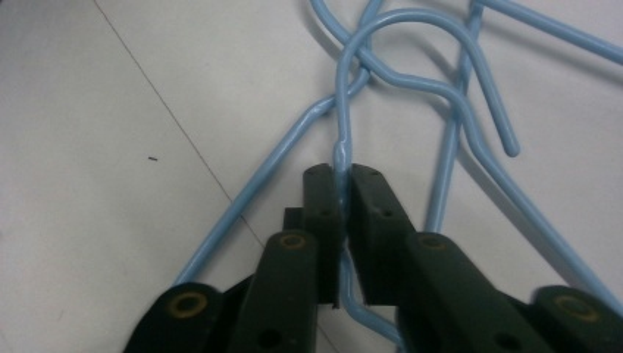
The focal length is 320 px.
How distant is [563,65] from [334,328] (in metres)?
0.12

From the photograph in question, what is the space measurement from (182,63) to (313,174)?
0.07 m

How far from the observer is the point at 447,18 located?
11.3 cm

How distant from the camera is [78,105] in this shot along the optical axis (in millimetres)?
119

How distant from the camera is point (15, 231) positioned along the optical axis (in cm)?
11.5

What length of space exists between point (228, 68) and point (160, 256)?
0.237 ft

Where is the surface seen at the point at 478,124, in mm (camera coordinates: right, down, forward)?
(59, -18, 113)

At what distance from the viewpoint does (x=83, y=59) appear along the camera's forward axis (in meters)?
0.12

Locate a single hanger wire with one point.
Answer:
[343,158]

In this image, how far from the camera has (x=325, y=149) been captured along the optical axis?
0.374 feet

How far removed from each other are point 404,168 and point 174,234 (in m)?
0.09

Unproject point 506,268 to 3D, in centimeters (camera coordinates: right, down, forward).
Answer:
(6.6, 3.1, 10.8)

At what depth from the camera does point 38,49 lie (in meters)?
0.12

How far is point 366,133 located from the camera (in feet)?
0.38

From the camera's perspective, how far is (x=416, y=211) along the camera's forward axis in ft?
0.36
